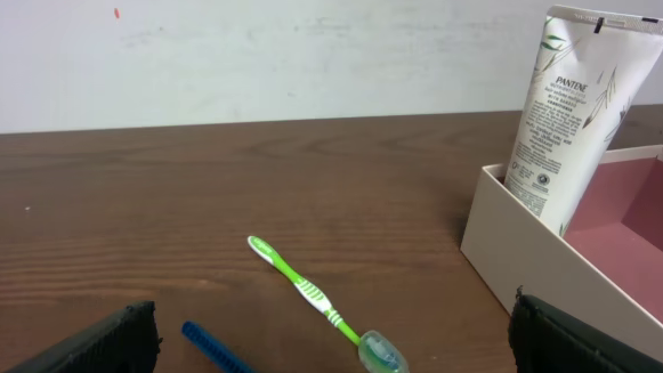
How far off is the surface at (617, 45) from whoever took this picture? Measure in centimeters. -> 20.1 cm.
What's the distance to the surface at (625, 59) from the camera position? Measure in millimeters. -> 198 mm.
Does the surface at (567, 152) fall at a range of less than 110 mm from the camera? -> Nope.
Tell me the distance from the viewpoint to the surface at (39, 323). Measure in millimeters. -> 278 mm.
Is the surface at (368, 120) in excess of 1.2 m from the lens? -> Nope.
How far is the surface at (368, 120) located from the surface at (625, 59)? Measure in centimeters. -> 42.4 cm.
